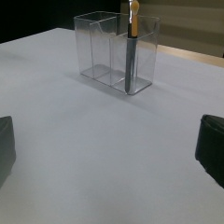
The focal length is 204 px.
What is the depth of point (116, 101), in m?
0.298
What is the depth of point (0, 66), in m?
0.445
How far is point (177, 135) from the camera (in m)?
0.229
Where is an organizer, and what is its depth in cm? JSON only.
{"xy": [117, 50], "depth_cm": 28.4}
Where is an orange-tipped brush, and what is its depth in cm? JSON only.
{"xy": [133, 18], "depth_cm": 22.9}
